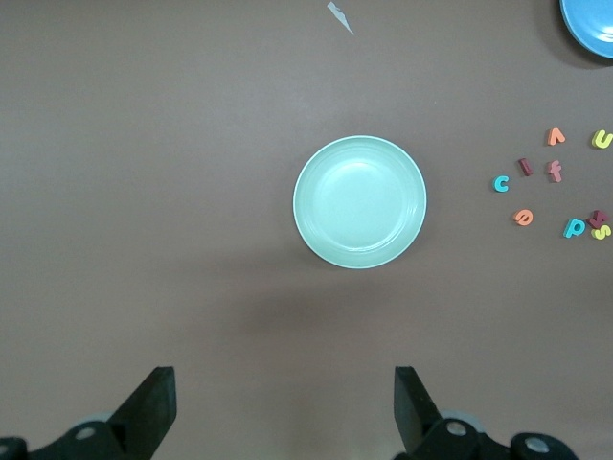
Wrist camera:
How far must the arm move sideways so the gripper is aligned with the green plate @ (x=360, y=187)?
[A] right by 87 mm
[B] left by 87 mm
A
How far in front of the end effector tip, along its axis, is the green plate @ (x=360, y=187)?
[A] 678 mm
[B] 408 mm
B
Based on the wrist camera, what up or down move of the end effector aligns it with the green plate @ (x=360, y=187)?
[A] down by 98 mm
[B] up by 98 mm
B
